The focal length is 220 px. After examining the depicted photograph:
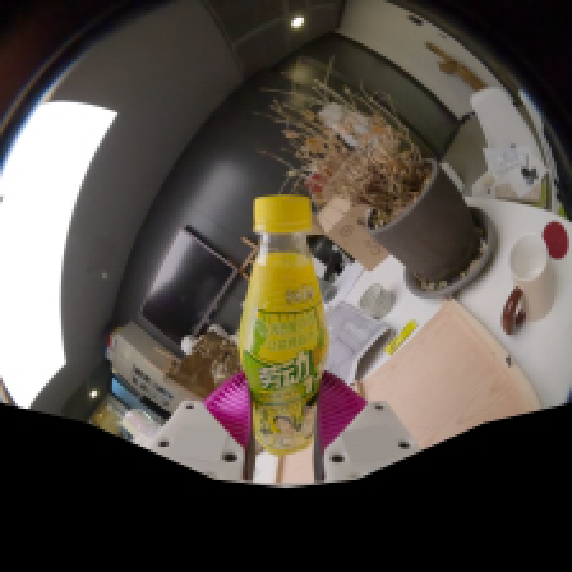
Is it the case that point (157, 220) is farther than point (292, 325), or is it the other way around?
point (157, 220)

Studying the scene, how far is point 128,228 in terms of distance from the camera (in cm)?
225.8

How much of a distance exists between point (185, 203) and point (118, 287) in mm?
1814

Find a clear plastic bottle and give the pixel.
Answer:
[284, 320]

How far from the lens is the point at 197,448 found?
0.209ft

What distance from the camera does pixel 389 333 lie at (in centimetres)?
48.6

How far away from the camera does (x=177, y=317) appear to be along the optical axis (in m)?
2.77

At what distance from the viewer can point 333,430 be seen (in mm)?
83

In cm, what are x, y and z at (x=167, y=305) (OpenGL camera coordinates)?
(-161.7, -26.9, -272.5)

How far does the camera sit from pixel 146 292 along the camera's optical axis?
278.1cm

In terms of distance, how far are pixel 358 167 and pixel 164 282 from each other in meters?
2.84

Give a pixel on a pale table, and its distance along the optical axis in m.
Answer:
(448,371), 0.273 m

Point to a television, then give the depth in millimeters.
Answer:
(192, 282), 2602 millimeters

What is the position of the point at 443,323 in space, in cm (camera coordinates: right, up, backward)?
(30.2, -7.3, -34.8)

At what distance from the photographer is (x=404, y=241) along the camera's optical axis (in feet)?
1.16

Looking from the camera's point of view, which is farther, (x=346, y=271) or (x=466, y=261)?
(x=346, y=271)

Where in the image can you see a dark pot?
[435,236]

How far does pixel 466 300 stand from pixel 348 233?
1.542 ft

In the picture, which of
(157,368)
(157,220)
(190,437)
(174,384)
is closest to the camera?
(190,437)

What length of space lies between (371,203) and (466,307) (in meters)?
0.28

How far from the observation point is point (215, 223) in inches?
96.56
